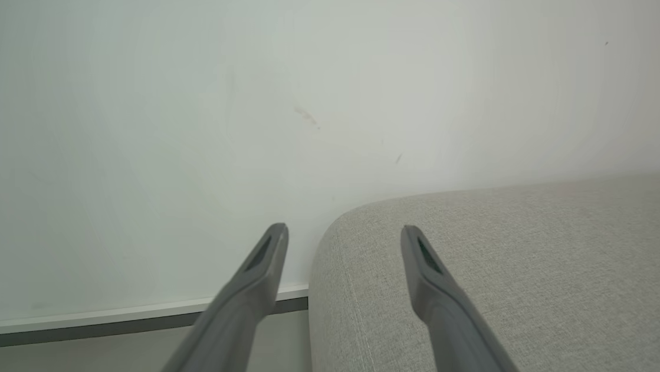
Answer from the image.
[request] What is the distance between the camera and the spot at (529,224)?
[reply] 29.3 cm
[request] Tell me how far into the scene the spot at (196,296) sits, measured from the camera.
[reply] 59.2 cm
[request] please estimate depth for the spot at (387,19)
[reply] 43.3 cm
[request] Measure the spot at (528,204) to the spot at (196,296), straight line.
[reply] 62.2 cm
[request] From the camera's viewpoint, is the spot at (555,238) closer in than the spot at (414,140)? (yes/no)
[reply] yes
